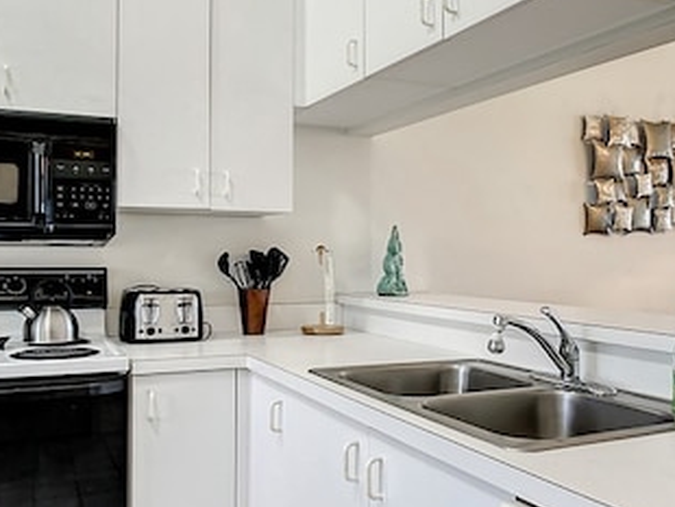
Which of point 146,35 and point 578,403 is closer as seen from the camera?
point 578,403

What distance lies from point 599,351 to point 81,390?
1.39 meters

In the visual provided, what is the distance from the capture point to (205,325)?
2.65 metres

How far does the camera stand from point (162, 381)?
7.05 feet

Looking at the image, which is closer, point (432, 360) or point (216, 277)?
point (432, 360)

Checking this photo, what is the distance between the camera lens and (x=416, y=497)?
1.39 metres

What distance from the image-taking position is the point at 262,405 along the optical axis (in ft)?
7.11

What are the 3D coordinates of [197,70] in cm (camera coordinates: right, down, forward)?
(-49, -64, 246)

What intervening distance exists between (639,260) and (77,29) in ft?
10.2

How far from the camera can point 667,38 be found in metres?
1.74

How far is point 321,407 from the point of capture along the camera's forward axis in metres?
1.79

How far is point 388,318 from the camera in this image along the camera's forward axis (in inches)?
107

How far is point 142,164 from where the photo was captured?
239cm

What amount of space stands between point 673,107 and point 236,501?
3.29 m

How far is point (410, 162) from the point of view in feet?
10.3

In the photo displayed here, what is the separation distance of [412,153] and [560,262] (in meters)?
1.06

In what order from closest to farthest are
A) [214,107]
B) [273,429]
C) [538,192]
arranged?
[273,429]
[214,107]
[538,192]

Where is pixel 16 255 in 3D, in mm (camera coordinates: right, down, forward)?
(-1121, 5, 2473)

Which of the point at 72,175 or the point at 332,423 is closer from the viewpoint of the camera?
the point at 332,423

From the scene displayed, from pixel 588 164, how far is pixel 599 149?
9 centimetres

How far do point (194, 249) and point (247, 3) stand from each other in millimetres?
941

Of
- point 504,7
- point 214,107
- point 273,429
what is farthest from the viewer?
point 214,107

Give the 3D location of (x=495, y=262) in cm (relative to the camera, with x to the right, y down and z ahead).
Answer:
(74, 4, 340)
